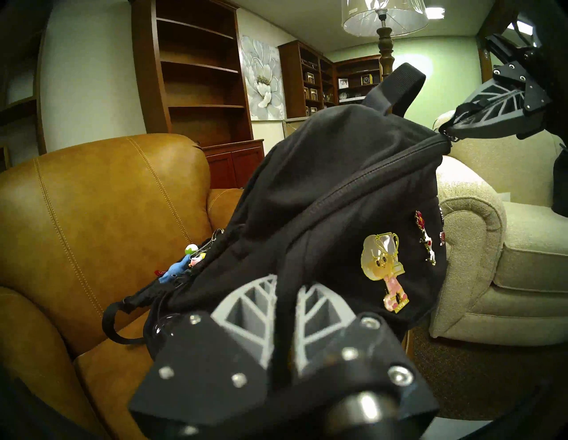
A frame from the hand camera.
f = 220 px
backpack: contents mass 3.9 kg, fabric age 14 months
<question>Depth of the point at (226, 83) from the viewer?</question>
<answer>2.00 meters</answer>
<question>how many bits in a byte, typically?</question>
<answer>8</answer>
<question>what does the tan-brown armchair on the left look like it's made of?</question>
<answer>leather or faux leather</answer>
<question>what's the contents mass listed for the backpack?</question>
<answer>3.9 kg</answer>
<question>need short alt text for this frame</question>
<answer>Robot grippers handling a black backpack on an armchair</answer>
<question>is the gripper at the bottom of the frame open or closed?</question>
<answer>nearly closed, slight gap</answer>
